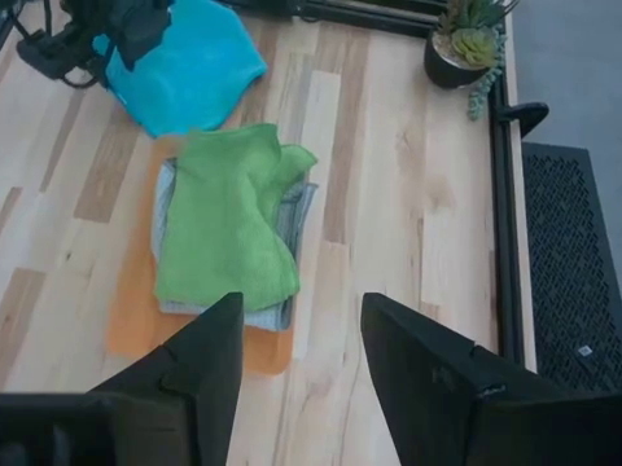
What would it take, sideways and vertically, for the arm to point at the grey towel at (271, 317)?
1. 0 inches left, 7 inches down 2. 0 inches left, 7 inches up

1

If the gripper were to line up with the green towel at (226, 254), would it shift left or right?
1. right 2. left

2

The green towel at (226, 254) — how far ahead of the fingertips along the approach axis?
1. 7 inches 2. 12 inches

2

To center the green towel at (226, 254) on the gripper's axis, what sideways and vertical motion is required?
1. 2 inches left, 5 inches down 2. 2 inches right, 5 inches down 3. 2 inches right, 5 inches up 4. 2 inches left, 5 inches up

1

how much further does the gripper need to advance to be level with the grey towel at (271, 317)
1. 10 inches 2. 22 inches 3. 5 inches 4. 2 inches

1

